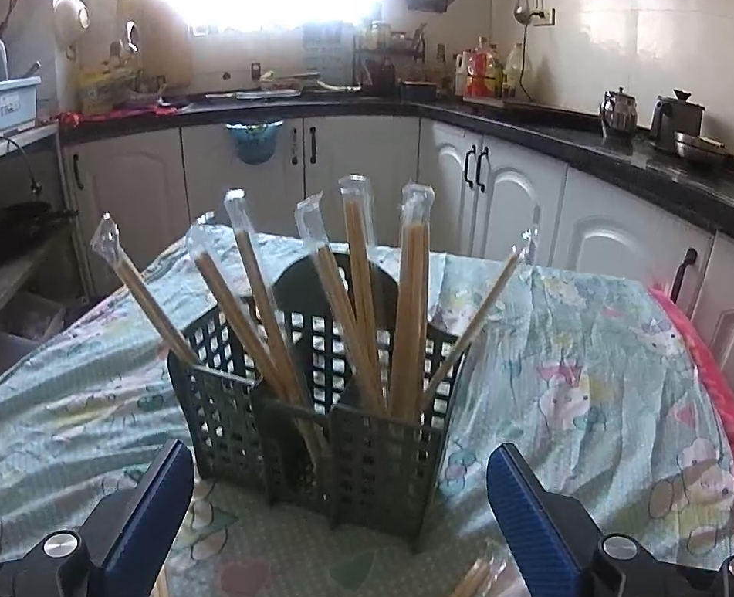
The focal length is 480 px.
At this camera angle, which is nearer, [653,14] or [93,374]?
[93,374]

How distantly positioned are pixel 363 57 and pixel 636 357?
1.824 meters

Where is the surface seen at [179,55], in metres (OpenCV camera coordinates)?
(-0.770, -1.037, 1.702)

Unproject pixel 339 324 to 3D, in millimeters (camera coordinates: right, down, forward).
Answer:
(-15, 14, 262)

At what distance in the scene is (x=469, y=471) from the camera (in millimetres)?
338

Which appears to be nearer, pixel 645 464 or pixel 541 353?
pixel 645 464

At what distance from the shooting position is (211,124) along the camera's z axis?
4.635 ft

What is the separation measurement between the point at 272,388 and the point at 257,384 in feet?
0.036

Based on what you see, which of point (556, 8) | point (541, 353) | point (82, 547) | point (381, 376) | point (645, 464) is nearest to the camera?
point (82, 547)

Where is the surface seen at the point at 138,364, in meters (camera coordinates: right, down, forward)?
(-0.235, 0.065, 0.445)

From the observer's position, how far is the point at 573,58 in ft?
4.889

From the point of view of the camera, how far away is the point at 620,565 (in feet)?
0.219

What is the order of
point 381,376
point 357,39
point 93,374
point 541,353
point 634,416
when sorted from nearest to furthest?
point 381,376 → point 634,416 → point 93,374 → point 541,353 → point 357,39

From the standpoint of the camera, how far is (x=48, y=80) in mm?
1381

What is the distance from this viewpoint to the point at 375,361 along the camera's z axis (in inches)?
10.98

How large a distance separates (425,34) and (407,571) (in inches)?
84.83

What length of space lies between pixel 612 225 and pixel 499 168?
1.435 ft

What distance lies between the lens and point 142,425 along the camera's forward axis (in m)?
0.368

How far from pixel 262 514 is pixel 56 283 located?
151.8 centimetres

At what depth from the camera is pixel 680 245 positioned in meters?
0.620

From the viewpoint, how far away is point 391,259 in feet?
2.286

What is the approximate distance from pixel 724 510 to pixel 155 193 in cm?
164.1
